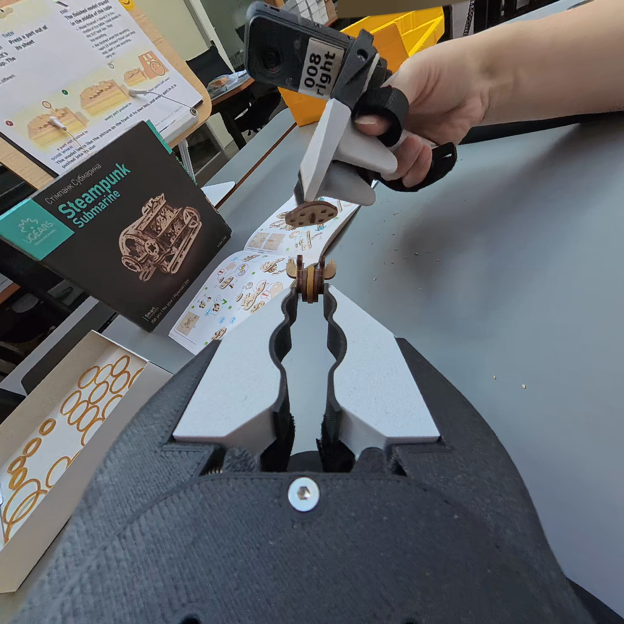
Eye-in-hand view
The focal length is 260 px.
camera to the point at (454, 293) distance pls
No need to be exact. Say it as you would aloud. twenty centimetres
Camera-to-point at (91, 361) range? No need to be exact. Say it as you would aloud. thirty-five centimetres
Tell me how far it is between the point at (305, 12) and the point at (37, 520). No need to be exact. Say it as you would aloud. three hundred seventy-two centimetres
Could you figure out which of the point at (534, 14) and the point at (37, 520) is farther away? the point at (534, 14)
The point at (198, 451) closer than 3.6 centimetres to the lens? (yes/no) no
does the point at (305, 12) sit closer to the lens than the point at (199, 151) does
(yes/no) yes
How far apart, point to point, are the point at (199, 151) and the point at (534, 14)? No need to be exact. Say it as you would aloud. five hundred thirty-six centimetres
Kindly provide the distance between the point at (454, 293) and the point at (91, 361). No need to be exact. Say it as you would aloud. forty-four centimetres
